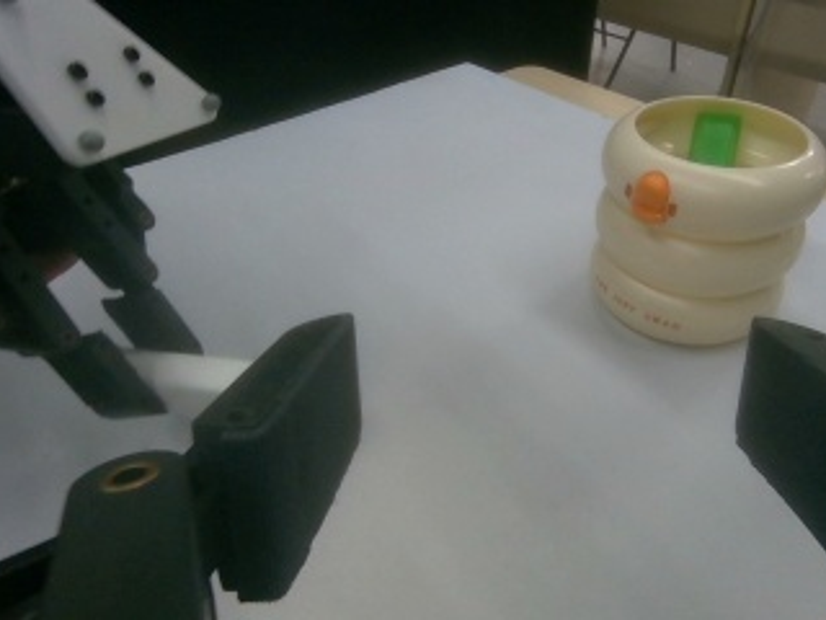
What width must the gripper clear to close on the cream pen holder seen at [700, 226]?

Looks like 9.7 cm.

